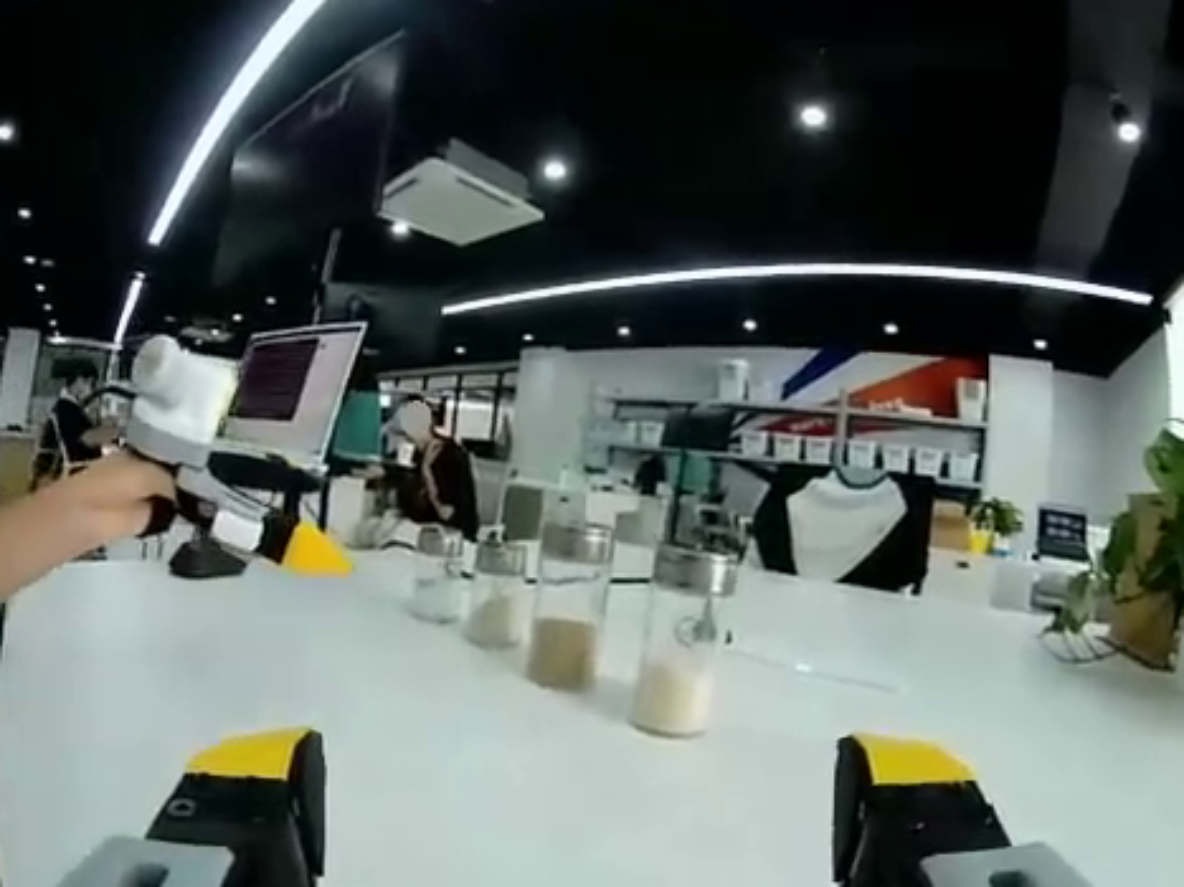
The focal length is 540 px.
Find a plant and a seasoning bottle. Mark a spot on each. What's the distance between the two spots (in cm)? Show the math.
Plant: at (1000, 515), depth ≈ 232.1 cm
Seasoning bottle: at (695, 579), depth ≈ 31.4 cm
Gap across the image ≈ 230.4 cm
Depth gap = 232.1 - 31.4 = 200.7 cm
Total distance = √(gap across the image² + depth gap²) = √(230.4² + 200.7²) = 305.6 cm
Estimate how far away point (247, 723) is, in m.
0.248
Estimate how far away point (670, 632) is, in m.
0.320
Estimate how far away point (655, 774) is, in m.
0.273
